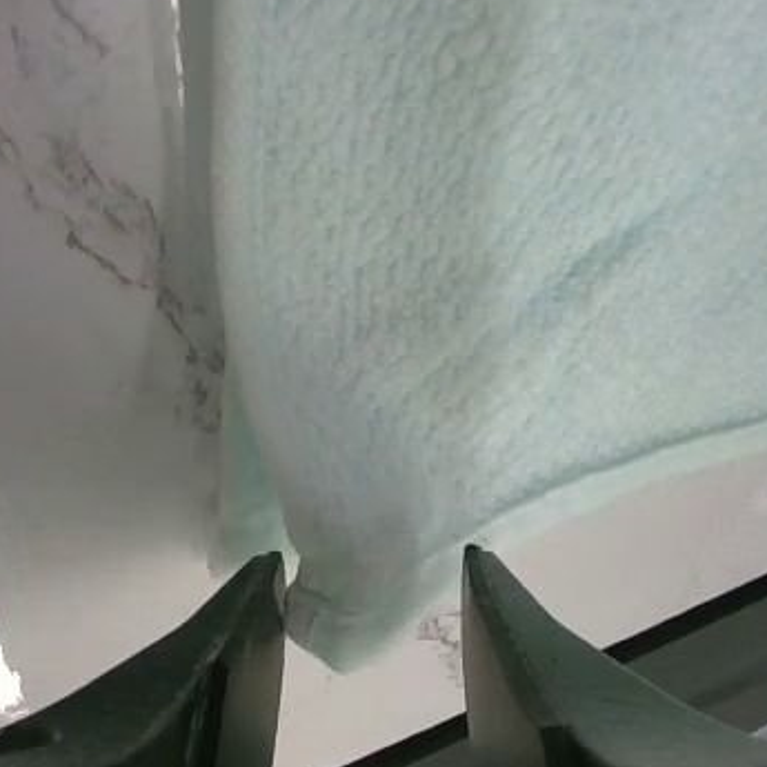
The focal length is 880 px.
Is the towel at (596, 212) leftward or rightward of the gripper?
Easy: right.
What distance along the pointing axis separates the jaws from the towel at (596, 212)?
42 mm or so.
